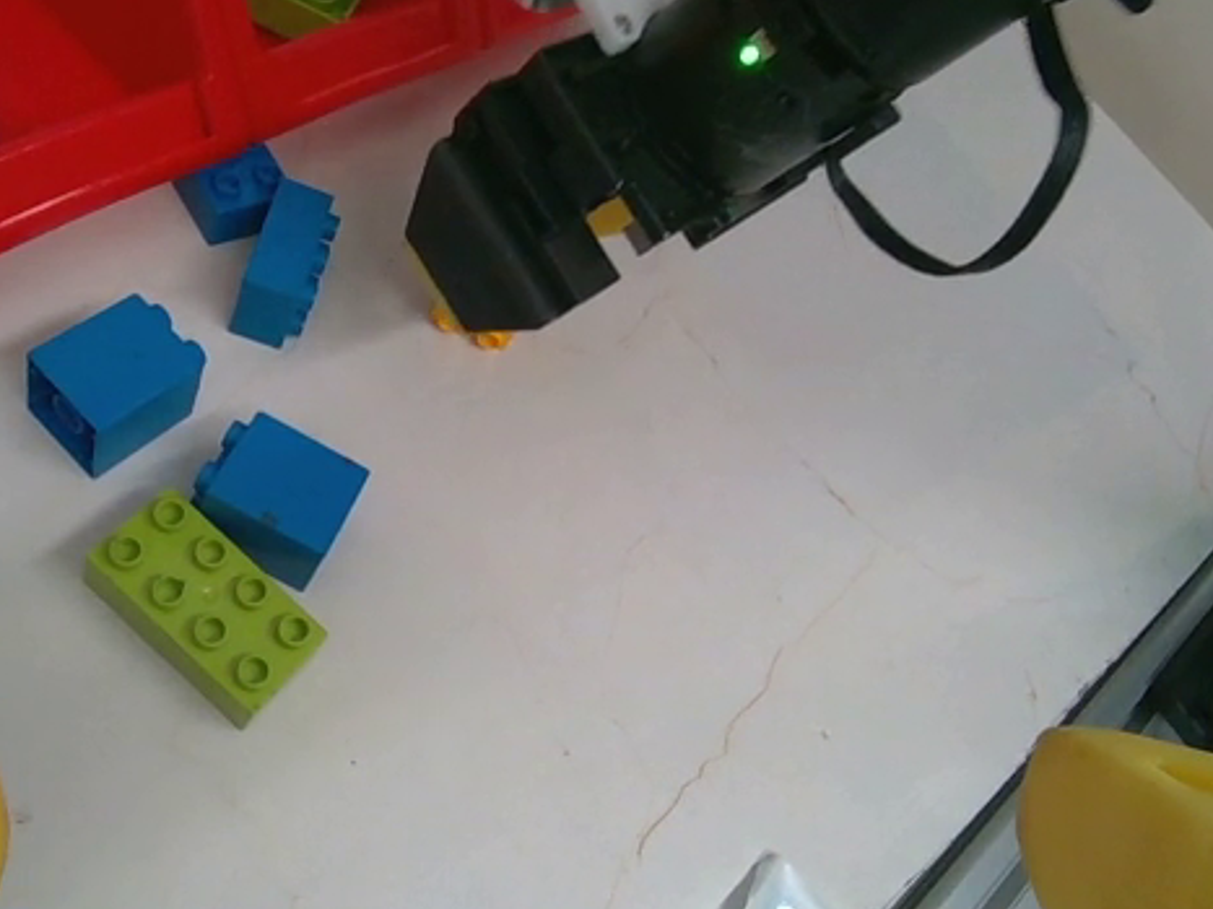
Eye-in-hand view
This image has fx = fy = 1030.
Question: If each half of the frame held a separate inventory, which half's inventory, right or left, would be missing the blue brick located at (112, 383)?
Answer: right

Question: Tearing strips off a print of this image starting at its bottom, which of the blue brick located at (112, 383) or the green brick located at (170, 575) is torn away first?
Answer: the green brick

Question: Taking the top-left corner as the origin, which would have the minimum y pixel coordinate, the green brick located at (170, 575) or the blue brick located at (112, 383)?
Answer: the blue brick

